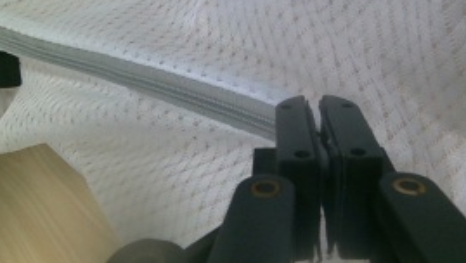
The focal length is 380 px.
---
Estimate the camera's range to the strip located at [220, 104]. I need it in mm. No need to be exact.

Looking through the camera, the strip located at [220, 104] is about 141 millimeters away.

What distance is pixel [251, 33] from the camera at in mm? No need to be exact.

The z-distance from the camera to pixel [251, 33] is 163 millimeters.

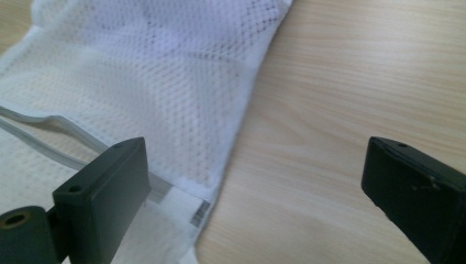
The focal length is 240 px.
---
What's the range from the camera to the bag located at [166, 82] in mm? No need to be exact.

The camera is separated from the bag located at [166, 82] by 202 millimeters.

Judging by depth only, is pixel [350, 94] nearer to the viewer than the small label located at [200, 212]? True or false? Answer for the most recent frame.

false

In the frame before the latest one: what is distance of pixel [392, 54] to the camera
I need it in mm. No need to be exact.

Pixel [392, 54] lies at roughly 135 millimeters from the camera.

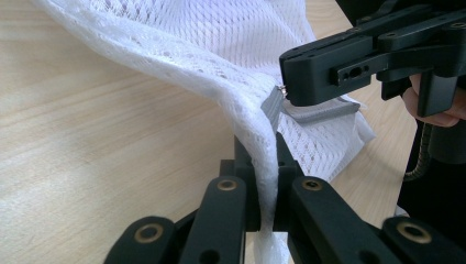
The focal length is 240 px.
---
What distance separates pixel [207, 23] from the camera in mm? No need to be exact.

The range from the camera to pixel [207, 23] is 185 millimeters.

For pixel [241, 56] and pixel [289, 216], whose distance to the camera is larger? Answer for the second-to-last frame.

From the camera's viewpoint, the farther of pixel [241, 56] and pixel [289, 216] is pixel [241, 56].

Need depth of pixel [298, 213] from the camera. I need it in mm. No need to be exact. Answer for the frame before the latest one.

The camera is separated from pixel [298, 213] by 160 millimeters.

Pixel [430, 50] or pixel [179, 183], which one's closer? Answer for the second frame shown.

From the camera's viewpoint, the closer of pixel [179, 183] and pixel [430, 50] is pixel [179, 183].

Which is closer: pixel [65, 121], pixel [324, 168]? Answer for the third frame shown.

Of pixel [65, 121] and pixel [324, 168], the camera is closer to pixel [65, 121].

